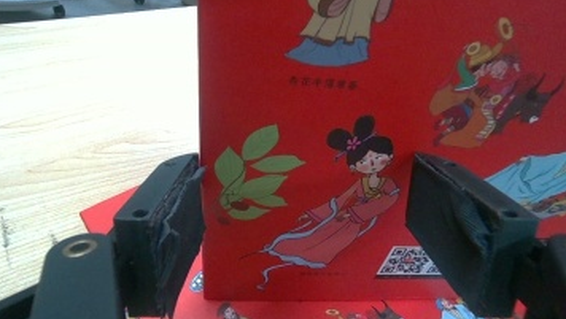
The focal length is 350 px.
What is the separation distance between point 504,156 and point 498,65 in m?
0.032

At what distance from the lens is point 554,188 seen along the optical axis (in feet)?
0.403

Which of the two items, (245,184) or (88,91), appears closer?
(245,184)

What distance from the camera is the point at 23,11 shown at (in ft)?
5.063

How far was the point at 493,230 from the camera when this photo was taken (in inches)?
2.74

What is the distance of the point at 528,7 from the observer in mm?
83

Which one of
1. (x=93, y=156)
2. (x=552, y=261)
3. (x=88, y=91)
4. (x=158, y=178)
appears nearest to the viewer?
(x=552, y=261)

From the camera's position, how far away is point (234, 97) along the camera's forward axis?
0.086 m

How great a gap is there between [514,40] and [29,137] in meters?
0.282

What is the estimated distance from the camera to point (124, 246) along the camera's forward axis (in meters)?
0.066

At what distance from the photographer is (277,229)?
11.9 centimetres

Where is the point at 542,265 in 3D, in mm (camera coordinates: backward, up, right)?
(-64, -19, 47)

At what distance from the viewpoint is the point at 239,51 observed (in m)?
0.080

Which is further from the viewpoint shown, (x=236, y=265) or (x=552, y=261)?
(x=236, y=265)

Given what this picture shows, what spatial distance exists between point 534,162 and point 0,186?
10.62 inches

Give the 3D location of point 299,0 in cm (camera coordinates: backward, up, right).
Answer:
(-7.6, 3.5, 0.4)

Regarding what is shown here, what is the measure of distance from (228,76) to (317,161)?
1.36 inches

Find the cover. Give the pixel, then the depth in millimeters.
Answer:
[377, 126], 95 millimeters
